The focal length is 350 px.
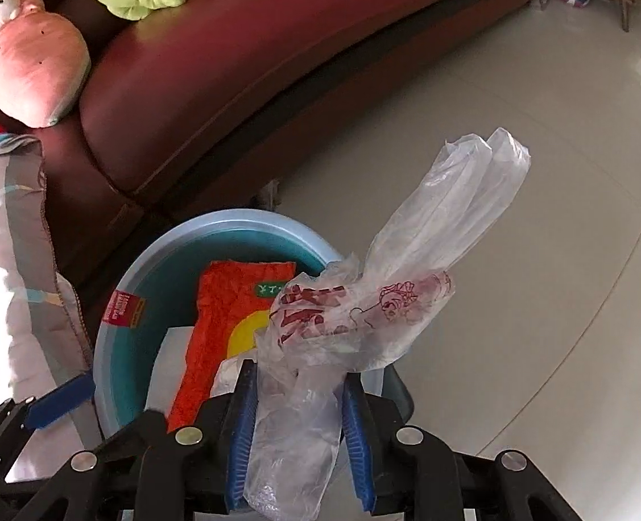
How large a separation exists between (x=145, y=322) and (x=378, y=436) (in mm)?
275

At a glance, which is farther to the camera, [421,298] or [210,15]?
[210,15]

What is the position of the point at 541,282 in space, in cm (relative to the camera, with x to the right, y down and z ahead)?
(42.9, 3.5, 57.9)

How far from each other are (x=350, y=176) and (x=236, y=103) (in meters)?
0.352

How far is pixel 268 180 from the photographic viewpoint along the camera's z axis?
0.669 m

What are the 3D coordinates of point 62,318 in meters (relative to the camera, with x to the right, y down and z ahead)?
(-0.241, 0.051, 0.260)

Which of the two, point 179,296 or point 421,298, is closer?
point 421,298

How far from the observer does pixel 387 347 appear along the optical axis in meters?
0.098

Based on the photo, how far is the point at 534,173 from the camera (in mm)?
668

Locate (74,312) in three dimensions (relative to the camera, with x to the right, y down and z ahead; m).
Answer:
(-0.241, 0.048, 0.280)

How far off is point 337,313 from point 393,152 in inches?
29.29

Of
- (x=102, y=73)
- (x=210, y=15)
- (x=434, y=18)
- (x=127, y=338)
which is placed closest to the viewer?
(x=127, y=338)

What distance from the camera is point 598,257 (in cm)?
55.9

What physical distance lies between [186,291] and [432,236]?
0.262 metres

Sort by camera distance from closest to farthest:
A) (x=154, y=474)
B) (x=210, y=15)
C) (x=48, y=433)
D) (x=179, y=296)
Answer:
(x=154, y=474)
(x=48, y=433)
(x=179, y=296)
(x=210, y=15)

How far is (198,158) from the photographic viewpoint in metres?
0.514

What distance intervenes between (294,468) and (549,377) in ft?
2.009

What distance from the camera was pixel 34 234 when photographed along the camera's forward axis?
28.8cm

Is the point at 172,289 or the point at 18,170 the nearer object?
the point at 172,289

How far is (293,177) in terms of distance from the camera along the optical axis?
0.815m

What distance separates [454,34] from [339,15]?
1.264 feet

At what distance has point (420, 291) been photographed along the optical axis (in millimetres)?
99

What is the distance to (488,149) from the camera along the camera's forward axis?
0.087 meters
